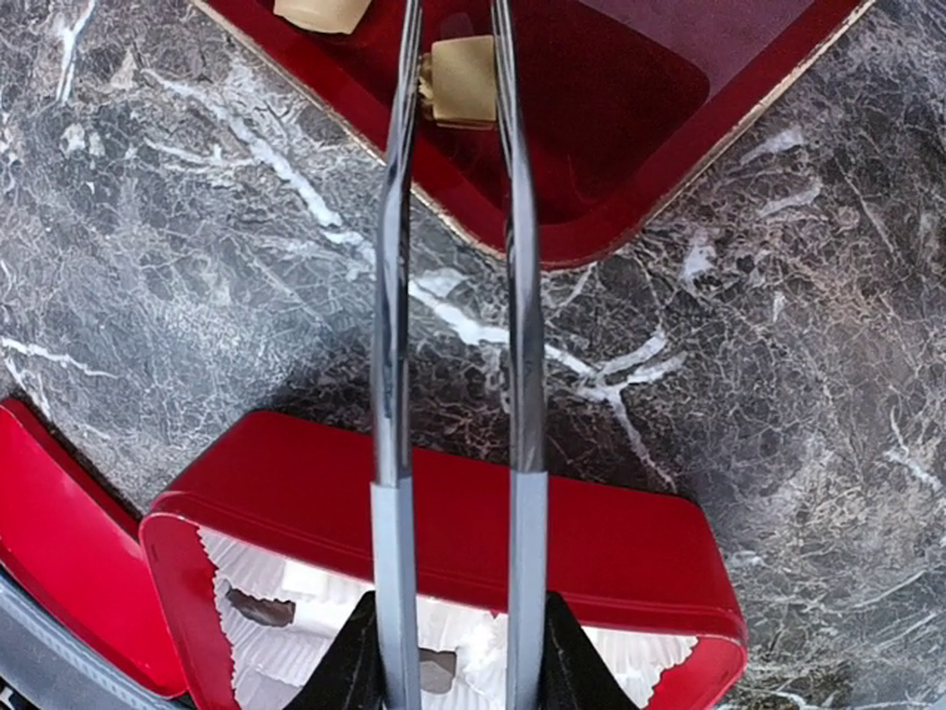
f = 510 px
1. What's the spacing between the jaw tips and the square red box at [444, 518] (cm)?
4 centimeters
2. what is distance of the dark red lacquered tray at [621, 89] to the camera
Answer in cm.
12 centimeters
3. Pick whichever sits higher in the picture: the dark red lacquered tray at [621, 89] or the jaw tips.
The dark red lacquered tray at [621, 89]
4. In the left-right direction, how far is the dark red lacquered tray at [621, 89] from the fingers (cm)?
Right: 4 centimeters
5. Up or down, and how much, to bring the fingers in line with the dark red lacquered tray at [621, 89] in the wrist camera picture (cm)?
Up: 10 centimeters
